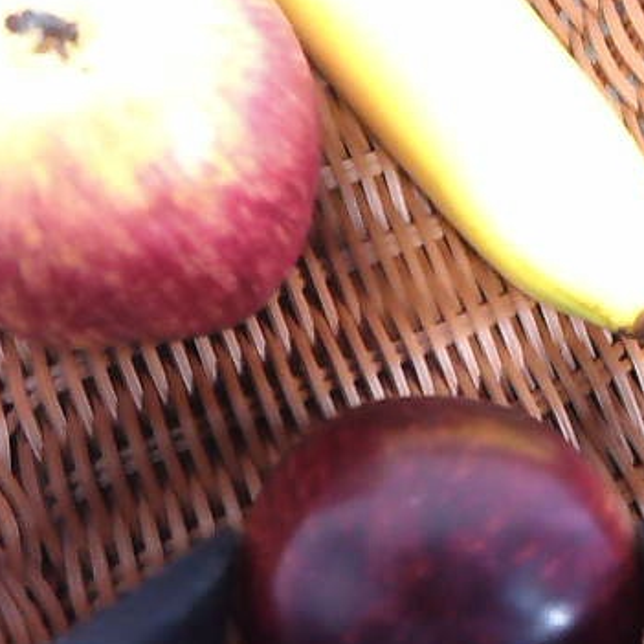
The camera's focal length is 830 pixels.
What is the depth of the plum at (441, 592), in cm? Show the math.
Real size ≈ 5.1 cm
Opposite edges: (241, 592), (641, 592)
Apparent size = 641 − 241 = 400 px
Distance from the camera = focal length × real size / apparent size = 830 × 5.1 / 400 = 10.6 cm
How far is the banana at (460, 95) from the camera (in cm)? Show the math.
Real size ≈ 3.8 cm
Opposite edges: (391, 154), (546, 25)
Apparent size = √((546 − 391)² + (154 − 25)²) = 202 px
Distance from the camera = focal length × real size / apparent size = 830 × 3.8 / 202 = 15.6 cm
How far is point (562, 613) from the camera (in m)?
0.10
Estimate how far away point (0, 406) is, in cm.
16.4
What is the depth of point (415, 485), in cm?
10.3
